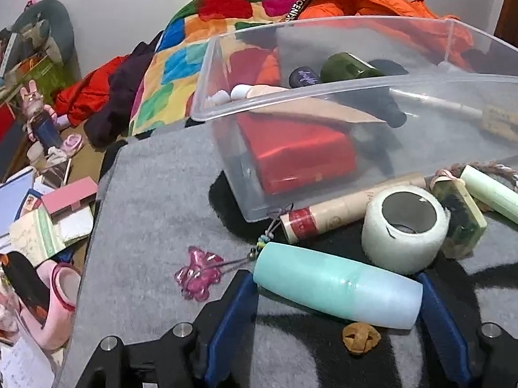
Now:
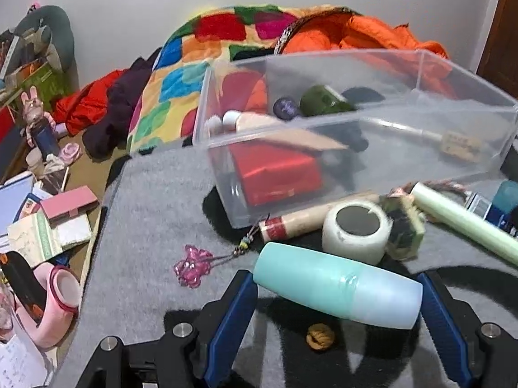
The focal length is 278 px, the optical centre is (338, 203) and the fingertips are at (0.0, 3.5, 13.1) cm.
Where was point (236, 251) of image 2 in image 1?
[253, 253]
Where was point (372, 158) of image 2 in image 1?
[407, 136]
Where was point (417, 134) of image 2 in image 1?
[455, 109]
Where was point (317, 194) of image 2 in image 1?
[349, 179]
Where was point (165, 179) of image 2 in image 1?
[165, 165]
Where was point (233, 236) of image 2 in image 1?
[248, 234]
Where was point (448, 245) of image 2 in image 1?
[503, 238]
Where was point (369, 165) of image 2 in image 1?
[406, 144]
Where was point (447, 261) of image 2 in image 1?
[504, 258]
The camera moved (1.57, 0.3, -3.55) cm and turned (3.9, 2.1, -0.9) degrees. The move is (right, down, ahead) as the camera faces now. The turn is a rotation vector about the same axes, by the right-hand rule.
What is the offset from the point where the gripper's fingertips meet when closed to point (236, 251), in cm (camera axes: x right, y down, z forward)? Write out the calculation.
Match in image 1: (253, 253)
Lens distortion: small
Corrected for the turn = (253, 253) rotated by (-3.9, -2.1, 0.9) degrees = (239, 272)
Shift in y = 272 − 251 = 21 px
Pixels from centre = 272 − 203 = 69 px
Depth = (focal length × move down − pixels from centre × move ahead) ÷ shift = (278 × 0.3 − 69 × (-3.55)) ÷ 21 = (83.4 − (-244.95)) ÷ 21 = 328.35 ÷ 21 = 15.6 cm
Right of the camera ≈ -6.0 cm
Down from the camera ≈ 2.9 cm
From the fingertips = (right, down, depth) − fingertips = (-6.0, 2.9, 15.6) − (0.0, 3.5, 13.1) = (-6.0, -0.6, 2.5) cm
Between the fingers? no
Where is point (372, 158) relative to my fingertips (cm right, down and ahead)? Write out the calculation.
Match in image 1: (407, 136)
Lens distortion: too large to triangulate
Estimated depth ≈ 17.9 cm
Right of the camera = (x − centre x) × depth ÷ focal length = (372 − 338) × 17.9 ÷ 278 = 2.2 cm
Down from the camera = (y − centre y) × depth ÷ focal length = (158 − 203) × 17.9 ÷ 278 = -2.9 cm
From the fingertips = (right, down, depth) − fingertips = (2.2, -2.9, 17.9) − (0.0, 3.5, 13.1) = (2.2, -6.4, 4.8) cm
Between the fingers? no
